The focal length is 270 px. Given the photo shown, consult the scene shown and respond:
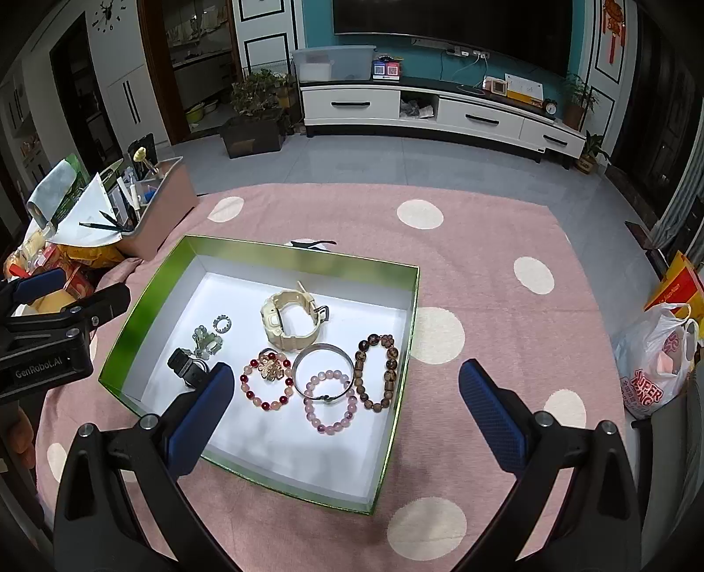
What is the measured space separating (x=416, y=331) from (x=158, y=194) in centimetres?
44.0

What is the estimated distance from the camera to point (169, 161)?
0.390 metres

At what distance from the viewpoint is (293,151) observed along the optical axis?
4.931 ft

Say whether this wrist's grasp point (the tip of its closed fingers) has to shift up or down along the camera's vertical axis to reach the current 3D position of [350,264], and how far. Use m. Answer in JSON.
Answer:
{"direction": "up", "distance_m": 0.057}

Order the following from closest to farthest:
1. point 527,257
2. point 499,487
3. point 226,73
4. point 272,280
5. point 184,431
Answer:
1. point 184,431
2. point 499,487
3. point 272,280
4. point 527,257
5. point 226,73

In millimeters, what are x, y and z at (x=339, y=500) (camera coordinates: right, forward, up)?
(-7, 156, -161)

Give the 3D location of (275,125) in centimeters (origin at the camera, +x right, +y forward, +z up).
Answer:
(-43.8, 138.1, 96.1)

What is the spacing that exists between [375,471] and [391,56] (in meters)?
2.028

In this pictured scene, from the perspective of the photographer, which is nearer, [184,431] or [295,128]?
[184,431]

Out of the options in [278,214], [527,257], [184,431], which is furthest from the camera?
[278,214]

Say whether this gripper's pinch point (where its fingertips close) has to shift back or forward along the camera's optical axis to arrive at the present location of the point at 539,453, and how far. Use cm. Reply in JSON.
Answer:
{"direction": "back", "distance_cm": 8.1}

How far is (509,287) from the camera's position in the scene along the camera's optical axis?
1.012 ft

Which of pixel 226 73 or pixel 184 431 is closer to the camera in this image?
pixel 184 431

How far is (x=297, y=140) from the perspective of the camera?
1.605 meters

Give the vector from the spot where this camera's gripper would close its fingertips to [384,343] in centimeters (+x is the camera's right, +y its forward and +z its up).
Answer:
(3.5, 13.6, -2.1)

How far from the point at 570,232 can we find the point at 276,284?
1.469 metres

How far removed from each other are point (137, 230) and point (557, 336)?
24.19 inches

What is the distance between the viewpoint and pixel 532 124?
1239mm

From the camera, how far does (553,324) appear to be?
0.889 ft

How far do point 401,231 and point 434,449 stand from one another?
0.926 feet

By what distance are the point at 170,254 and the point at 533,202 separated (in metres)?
1.588

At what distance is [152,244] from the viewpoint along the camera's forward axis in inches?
14.41

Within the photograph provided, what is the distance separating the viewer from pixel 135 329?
0.733 ft

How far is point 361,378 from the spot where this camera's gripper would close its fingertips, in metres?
0.129

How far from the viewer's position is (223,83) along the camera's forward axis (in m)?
2.486

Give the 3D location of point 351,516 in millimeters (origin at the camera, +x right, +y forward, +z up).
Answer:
(3, 171, -200)

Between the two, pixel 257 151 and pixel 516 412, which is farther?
pixel 257 151
